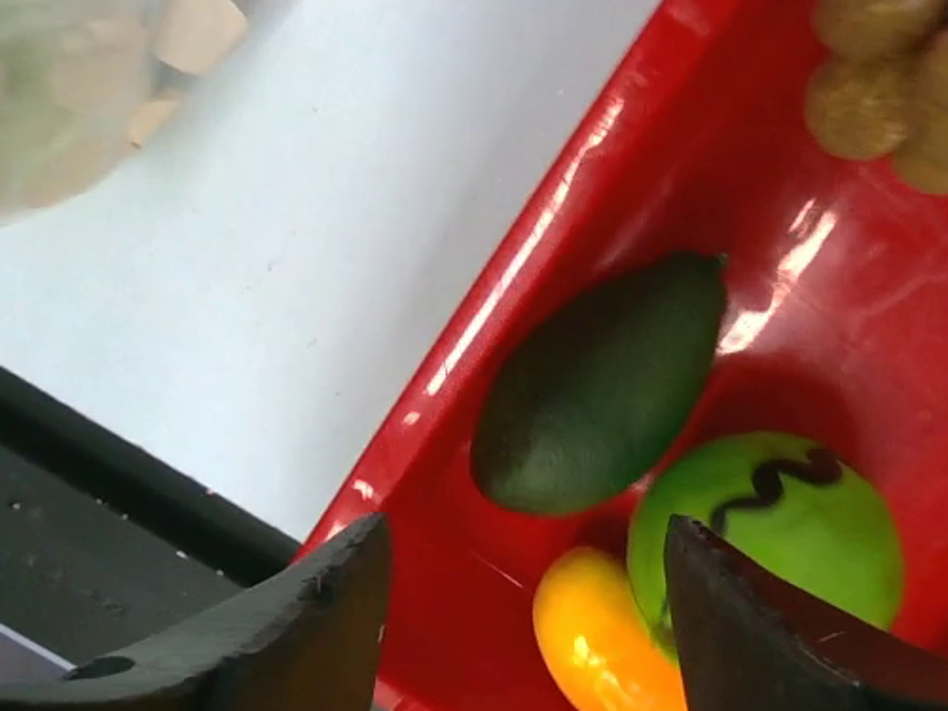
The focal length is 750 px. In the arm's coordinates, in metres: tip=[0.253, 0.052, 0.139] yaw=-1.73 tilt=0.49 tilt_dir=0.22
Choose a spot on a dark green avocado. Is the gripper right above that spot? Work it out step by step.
Dark green avocado: at (590, 399)
Spot straight below the gripper: (578, 384)
Gap right in the image ≈ 0.005 m
Gap up in the image ≈ -0.004 m
Image right, in the arm's axes = (cos(yaw), sin(yaw)) = (cos(-1.73), sin(-1.73)) = (-0.159, -0.987)
Image up, in the arm's axes = (-sin(yaw), cos(yaw)) = (0.987, -0.159)
Move = gap right * image right + gap up * image up = 0.005 * (-0.159, -0.987) + (-0.004) * (0.987, -0.159) = (-0.005, -0.004) m
Goal = tip + move = (0.253, 0.052) + (-0.005, -0.004) = (0.248, 0.048) m
Distance to move = sqrt((-0.005)^2 + (-0.004)^2) = 0.006 m
Lined up (within 0.02 m)? 0.006 < 0.02, so yes
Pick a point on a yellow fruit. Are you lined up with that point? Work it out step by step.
Yellow fruit: at (603, 658)
Spot straight below the gripper: (578, 384)
Gap right in the image ≈ 0.011 m
Gap up in the image ≈ -0.106 m
Image right, in the arm's axes = (cos(yaw), sin(yaw)) = (cos(-1.73), sin(-1.73)) = (-0.159, -0.987)
Image up, in the arm's axes = (-sin(yaw), cos(yaw)) = (0.987, -0.159)
Move = gap right * image right + gap up * image up = 0.011 * (-0.159, -0.987) + (-0.106) * (0.987, -0.159) = (-0.106, 0.006) m
Goal = tip + move = (0.253, 0.052) + (-0.106, 0.006) = (0.147, 0.058) m
Distance to move = sqrt((-0.106)^2 + 0.006^2) = 0.106 m
Lined up (within 0.02 m)? 0.106 >= 0.02, so no
